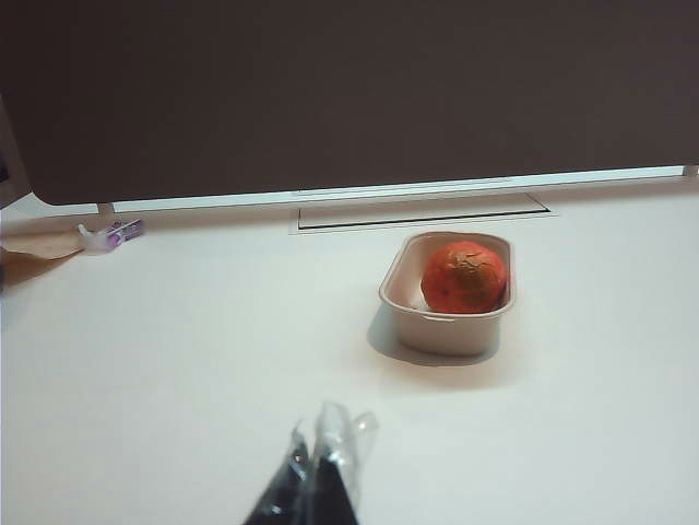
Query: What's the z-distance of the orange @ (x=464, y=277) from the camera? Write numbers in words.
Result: Forty-two centimetres
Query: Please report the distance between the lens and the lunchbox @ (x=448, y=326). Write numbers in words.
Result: Thirty-eight centimetres
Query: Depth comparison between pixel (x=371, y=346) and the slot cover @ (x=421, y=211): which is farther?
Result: The slot cover @ (x=421, y=211)
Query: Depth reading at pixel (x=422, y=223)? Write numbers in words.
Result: Seventy-one centimetres
